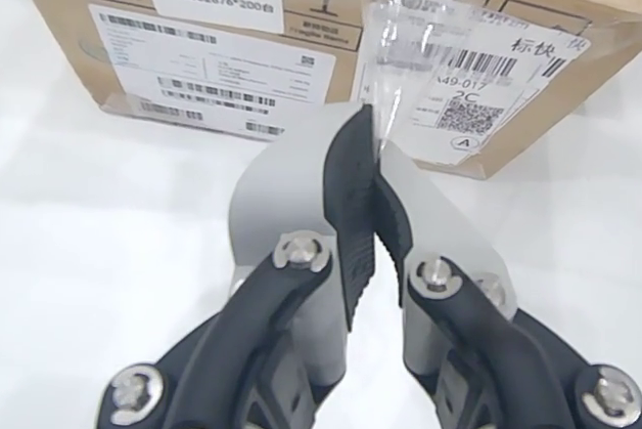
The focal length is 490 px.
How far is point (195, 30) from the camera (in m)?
0.201
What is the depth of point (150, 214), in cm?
26.1
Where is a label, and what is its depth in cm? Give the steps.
Position in the image: (196, 76)
Edges: (109, 58), (324, 100)
Apparent size = √((324 - 109)² + (100 - 58)²) = 219 px
Physical size ≈ 10.3 cm
Distance from the camera = focal length × physical size / apparent size = 490 × 10.3 / 219 = 23.0 cm
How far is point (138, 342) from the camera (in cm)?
23.5
